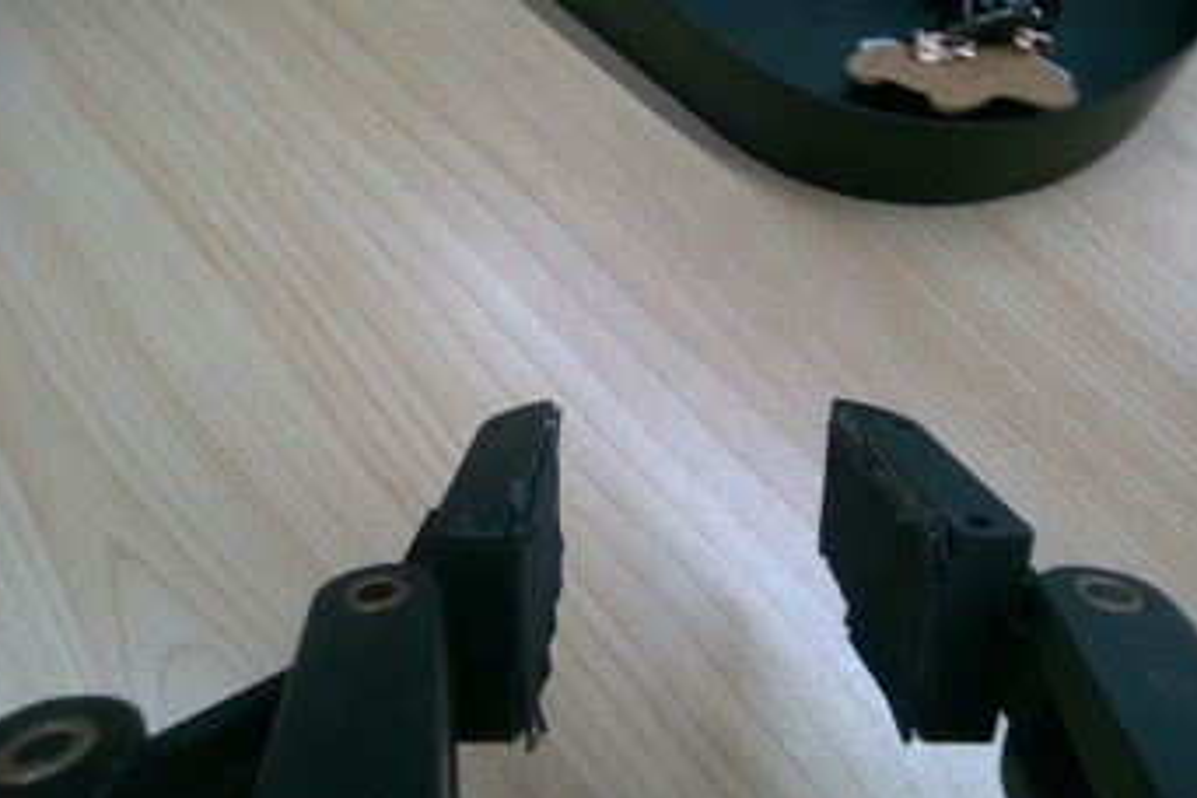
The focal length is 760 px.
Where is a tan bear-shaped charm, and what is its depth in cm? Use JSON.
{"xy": [1002, 71], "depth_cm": 19.8}
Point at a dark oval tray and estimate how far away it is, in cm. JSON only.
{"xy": [838, 127], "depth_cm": 18.1}
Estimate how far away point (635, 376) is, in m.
0.183
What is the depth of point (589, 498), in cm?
17.2
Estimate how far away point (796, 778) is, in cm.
14.8
